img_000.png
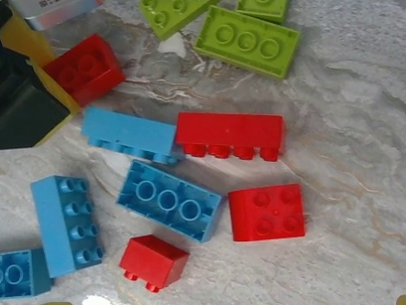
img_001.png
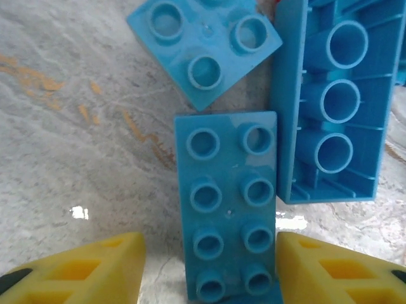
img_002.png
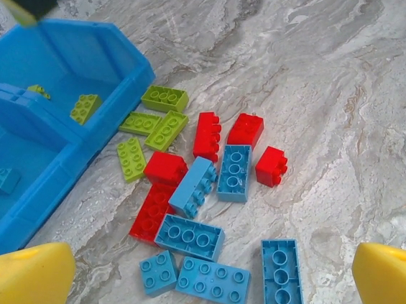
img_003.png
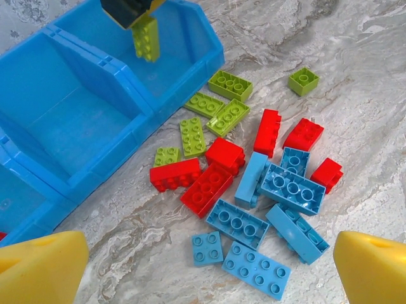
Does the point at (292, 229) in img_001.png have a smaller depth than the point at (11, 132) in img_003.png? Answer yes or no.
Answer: yes
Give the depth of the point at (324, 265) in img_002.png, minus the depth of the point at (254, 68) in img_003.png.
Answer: -172mm
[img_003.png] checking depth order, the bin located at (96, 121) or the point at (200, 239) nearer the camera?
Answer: the point at (200, 239)
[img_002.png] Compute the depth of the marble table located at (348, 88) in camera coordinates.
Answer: 371mm
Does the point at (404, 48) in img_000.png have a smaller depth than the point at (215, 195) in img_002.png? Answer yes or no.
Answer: yes
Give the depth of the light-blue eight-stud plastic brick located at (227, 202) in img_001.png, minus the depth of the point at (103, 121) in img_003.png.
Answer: -336mm
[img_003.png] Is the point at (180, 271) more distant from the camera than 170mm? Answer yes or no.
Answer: yes
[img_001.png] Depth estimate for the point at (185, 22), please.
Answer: 67mm
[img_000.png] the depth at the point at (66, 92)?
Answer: 263mm
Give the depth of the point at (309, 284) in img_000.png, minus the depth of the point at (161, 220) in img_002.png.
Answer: -68mm
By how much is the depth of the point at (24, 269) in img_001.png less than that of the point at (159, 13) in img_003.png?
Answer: 346mm
